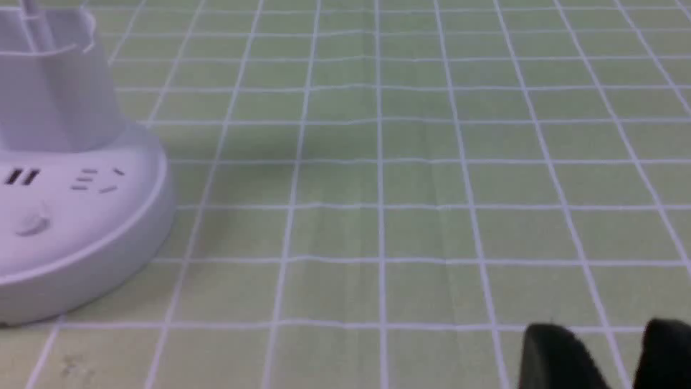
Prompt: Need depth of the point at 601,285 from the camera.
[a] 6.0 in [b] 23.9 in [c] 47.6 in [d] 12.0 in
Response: d

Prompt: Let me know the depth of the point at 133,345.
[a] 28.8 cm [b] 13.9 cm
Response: a

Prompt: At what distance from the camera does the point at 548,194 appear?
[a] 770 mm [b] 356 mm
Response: b

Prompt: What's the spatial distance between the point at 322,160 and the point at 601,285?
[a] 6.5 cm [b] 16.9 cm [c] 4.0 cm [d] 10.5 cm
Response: b

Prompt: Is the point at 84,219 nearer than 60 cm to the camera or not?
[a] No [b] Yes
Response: b

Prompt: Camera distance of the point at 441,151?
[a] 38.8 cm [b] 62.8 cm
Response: a

